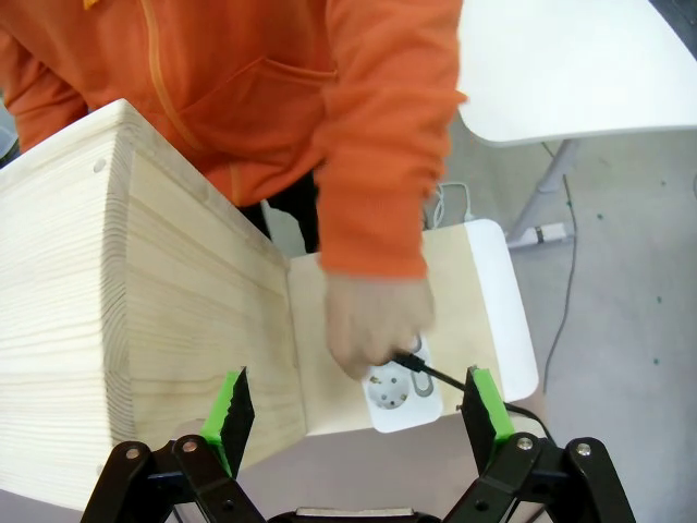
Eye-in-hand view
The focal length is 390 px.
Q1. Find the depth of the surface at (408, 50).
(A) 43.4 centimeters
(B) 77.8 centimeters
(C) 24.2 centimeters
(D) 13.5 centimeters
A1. C

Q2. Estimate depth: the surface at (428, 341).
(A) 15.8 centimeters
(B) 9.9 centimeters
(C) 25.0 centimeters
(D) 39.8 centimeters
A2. D

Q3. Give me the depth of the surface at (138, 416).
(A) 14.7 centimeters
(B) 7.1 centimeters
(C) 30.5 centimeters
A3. A

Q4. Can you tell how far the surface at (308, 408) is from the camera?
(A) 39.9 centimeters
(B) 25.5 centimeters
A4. A

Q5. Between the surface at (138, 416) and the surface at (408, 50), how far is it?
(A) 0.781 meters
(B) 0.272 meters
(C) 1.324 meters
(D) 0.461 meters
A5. B

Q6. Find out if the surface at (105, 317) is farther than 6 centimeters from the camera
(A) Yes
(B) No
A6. A

